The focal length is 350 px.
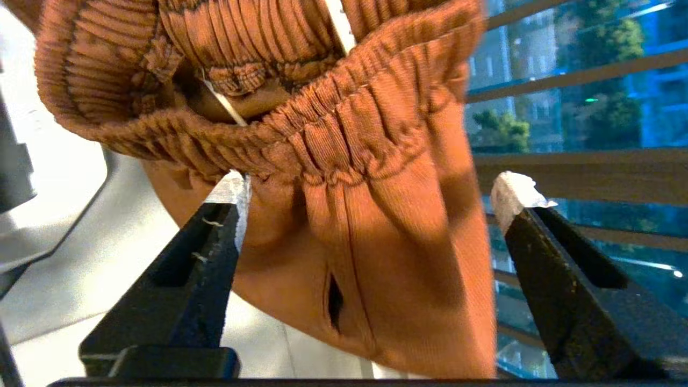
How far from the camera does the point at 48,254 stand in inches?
17.24

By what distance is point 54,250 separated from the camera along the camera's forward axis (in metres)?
0.439

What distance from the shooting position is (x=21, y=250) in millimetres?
423

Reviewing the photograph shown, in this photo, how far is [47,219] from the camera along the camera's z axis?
44.5 centimetres

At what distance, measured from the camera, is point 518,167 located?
0.665m

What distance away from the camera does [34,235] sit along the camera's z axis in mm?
434

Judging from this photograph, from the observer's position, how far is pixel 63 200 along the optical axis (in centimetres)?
46.0
